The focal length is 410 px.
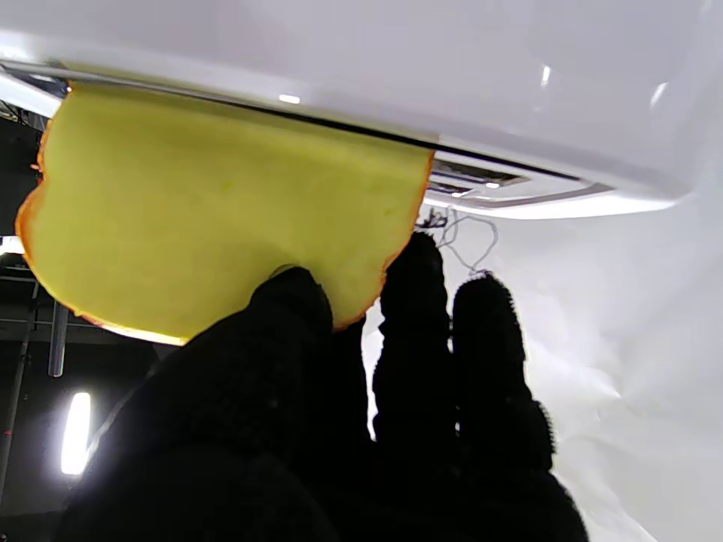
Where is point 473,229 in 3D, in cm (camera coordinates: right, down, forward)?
(19.5, -7.2, 75.3)

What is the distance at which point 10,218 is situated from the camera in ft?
3.147

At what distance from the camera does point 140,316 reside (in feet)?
0.361

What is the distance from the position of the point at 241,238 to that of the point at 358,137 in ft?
0.136

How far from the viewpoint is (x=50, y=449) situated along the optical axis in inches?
128.21

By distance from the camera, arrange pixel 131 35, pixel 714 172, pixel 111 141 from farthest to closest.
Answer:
1. pixel 714 172
2. pixel 111 141
3. pixel 131 35

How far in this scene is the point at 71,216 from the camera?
0.353 ft

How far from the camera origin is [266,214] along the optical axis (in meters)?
0.112

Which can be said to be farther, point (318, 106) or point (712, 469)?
point (712, 469)

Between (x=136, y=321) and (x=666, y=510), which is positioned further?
(x=666, y=510)

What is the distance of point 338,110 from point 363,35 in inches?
0.56

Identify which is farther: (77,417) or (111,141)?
(77,417)

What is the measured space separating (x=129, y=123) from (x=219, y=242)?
38 millimetres

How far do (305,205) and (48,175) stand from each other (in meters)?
0.071

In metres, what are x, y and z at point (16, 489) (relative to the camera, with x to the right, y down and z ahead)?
(-2.660, 1.686, 2.859)

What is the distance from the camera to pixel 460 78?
8.3 cm

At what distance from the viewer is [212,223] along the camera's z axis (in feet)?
0.365

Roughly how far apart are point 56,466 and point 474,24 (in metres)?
4.335

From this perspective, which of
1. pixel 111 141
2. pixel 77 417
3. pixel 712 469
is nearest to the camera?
pixel 111 141

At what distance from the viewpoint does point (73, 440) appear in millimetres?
3021

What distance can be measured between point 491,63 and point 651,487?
665 millimetres

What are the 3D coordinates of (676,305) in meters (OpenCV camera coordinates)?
(0.430, 0.048, 0.597)

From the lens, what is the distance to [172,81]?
0.088 m
